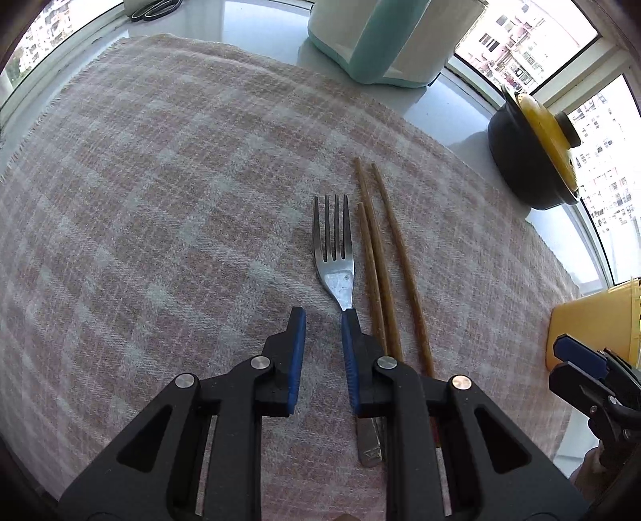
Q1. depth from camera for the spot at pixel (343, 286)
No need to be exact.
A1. Roughly 14cm.

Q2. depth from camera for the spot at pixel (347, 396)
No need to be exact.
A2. Roughly 13cm.

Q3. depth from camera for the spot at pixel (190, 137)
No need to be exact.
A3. Roughly 14cm.

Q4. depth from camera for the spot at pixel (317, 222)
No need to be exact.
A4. Roughly 15cm.

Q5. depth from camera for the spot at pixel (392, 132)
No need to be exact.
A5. Roughly 19cm.

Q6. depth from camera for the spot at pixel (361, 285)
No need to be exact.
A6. Roughly 15cm.

